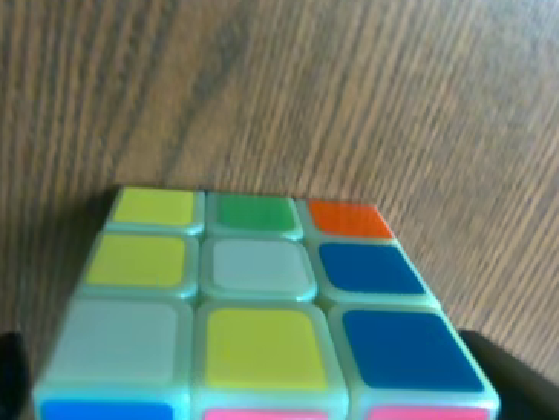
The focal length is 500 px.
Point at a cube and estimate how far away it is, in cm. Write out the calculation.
Location: (112, 387)
Endpoints: (42, 375), (189, 380)
Apparent size = sqrt((189 - 42)^2 + (380 - 375)^2) = 147 px
Actual size ≈ 1.7 cm
Depth = focal length * actual size / apparent size = 500 * 1.7 / 147 = 5.8 cm
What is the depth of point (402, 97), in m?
0.102
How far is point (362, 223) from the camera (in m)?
0.102
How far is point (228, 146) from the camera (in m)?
0.106
